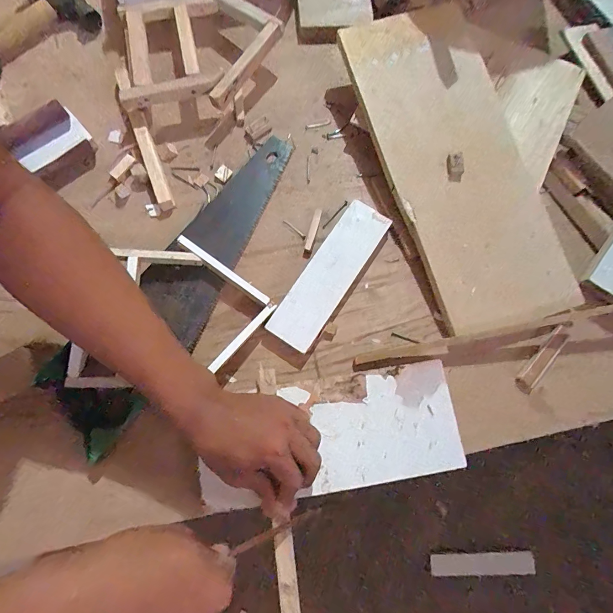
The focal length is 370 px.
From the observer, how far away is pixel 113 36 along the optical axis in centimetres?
55.8

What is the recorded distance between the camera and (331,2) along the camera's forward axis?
59.5 centimetres

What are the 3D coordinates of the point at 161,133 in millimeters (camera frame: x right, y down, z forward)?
(-209, -249, 527)

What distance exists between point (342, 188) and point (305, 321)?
0.19m

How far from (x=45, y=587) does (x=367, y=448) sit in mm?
284

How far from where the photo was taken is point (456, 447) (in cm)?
40.3

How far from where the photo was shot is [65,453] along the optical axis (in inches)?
16.01

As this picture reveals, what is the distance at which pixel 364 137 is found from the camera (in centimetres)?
48.7

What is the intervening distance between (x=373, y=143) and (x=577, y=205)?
1.038ft

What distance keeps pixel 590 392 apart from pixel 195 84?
0.65m

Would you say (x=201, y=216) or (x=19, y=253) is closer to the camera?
(x=19, y=253)

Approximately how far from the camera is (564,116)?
54.7cm

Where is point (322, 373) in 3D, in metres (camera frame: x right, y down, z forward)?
(0.019, 0.079, 0.432)

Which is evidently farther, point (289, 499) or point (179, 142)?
point (179, 142)

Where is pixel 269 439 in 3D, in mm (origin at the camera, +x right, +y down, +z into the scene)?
(-35, 125, 345)

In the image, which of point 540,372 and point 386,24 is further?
point 386,24

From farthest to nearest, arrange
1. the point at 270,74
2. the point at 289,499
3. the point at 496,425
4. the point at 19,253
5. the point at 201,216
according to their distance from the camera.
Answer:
the point at 270,74 > the point at 201,216 > the point at 496,425 > the point at 289,499 > the point at 19,253

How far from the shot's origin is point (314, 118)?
52.7 centimetres

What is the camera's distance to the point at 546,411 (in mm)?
445

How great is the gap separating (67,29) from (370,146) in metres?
0.48

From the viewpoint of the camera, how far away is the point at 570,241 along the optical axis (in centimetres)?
56.2

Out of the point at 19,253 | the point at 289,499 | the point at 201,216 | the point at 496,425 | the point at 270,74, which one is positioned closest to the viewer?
the point at 19,253

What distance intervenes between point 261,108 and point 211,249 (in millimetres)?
230
